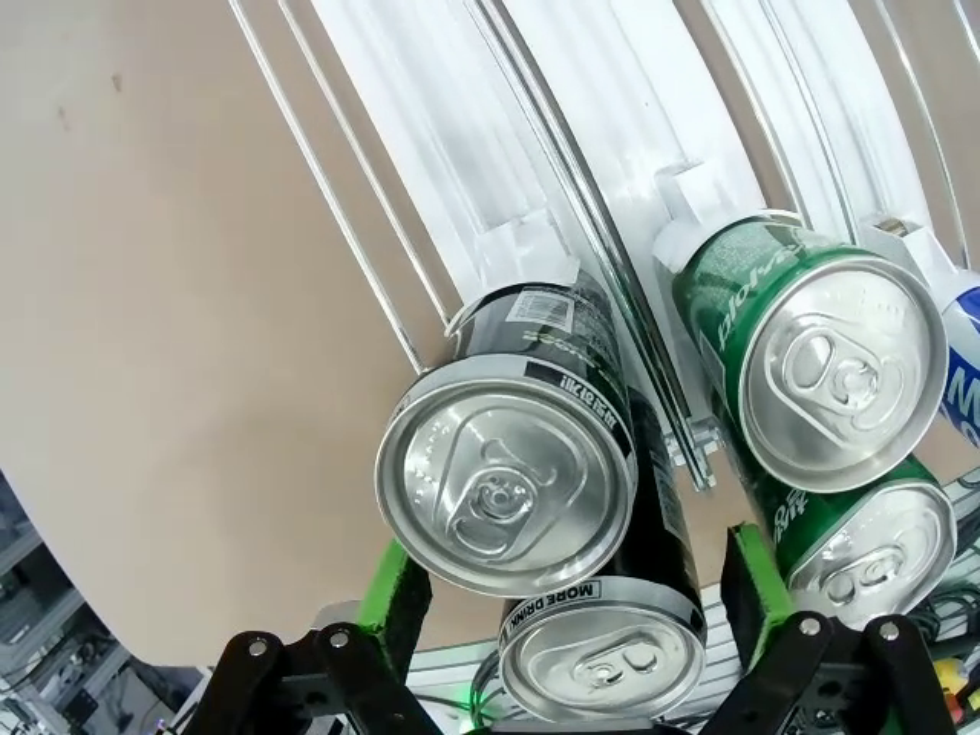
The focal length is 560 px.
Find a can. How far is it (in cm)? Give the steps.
Pixel: (506, 473)
Endpoints: (377, 464), (626, 421)
Size in pixels = sqrt((626 - 377)^2 + (464 - 421)^2) = 253 px
Real size ≈ 5.2 cm
Distance = focal length * real size / size in pixels = 560 * 5.2 / 253 = 11.5 cm
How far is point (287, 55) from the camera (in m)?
0.221
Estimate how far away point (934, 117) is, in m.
0.178
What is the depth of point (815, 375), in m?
0.096
